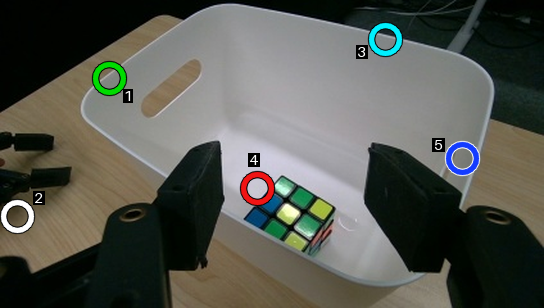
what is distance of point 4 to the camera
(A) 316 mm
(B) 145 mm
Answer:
(A) 316 mm
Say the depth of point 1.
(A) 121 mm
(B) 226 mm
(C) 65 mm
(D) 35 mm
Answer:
(B) 226 mm
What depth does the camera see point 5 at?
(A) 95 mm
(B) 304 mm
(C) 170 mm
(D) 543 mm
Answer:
(C) 170 mm
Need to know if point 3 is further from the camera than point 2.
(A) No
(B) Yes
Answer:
(A) No
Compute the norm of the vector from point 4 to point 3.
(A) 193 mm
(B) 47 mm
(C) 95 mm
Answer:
(A) 193 mm
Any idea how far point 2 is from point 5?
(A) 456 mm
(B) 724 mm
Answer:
(A) 456 mm
